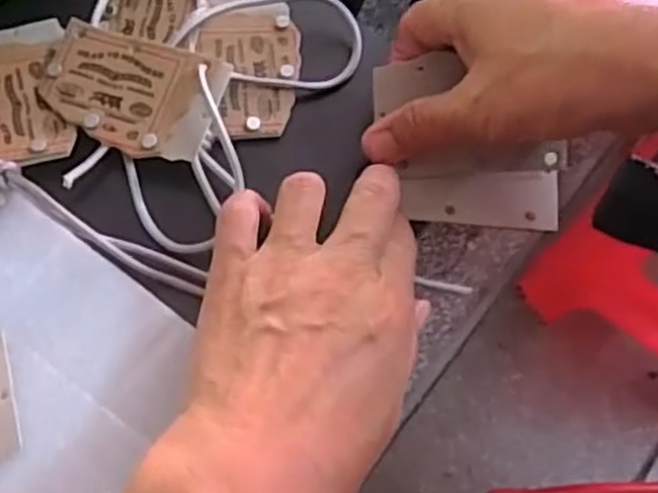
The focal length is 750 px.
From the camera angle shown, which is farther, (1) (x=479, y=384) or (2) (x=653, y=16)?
(1) (x=479, y=384)

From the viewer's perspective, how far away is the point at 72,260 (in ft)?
1.043

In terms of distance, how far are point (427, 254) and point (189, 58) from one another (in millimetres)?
867

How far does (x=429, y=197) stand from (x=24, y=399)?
20.1cm

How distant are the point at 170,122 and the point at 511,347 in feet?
2.921

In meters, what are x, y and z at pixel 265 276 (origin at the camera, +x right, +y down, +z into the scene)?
(-0.024, 0.011, 0.273)

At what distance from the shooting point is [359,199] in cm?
29.5

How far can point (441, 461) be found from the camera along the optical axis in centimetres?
103.6

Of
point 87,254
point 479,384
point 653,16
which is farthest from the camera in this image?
point 479,384

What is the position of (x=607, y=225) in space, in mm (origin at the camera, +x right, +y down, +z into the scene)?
(109, -8, 311)

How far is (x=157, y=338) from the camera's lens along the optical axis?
0.309 meters

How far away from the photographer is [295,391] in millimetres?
245

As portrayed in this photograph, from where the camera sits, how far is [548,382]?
111.8 cm

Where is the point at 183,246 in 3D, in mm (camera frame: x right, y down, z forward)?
(-66, 0, 333)

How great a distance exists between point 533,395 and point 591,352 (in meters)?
0.102

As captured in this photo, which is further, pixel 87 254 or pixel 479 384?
pixel 479 384

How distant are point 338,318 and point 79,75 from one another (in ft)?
0.602

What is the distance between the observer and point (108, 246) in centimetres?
31.7

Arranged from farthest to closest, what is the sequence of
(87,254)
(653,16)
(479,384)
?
(479,384) > (87,254) > (653,16)

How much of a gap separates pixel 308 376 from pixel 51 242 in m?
0.143

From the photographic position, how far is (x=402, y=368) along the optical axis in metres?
0.270

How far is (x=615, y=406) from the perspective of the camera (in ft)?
3.598
